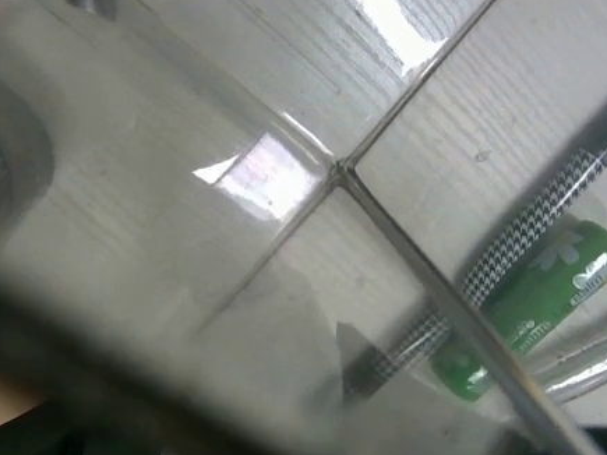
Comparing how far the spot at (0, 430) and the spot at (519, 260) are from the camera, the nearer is the spot at (0, 430).
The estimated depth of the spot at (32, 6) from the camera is 5.4 in.
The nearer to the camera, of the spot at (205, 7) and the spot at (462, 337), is the spot at (205, 7).
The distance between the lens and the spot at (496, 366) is 6.9 in.
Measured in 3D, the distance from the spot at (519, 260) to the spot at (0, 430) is 5.7 in.
